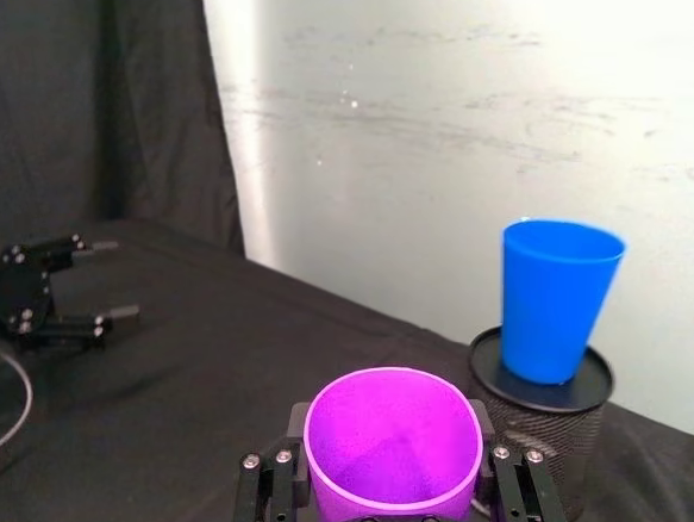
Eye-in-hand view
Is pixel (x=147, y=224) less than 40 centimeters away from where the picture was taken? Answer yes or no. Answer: no
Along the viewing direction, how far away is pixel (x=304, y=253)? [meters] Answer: Pixel (x=304, y=253) appears at a camera distance of 1.01 meters.
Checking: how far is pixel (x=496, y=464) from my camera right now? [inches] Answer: Pixel (x=496, y=464) appears at a camera distance of 5 inches.
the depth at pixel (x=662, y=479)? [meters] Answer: Looking through the camera, pixel (x=662, y=479) is about 0.31 meters away.
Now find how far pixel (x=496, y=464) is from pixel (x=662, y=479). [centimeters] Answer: The actual distance between pixel (x=662, y=479) and pixel (x=496, y=464) is close to 27 centimeters.
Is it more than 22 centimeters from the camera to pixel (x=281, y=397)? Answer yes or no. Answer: yes
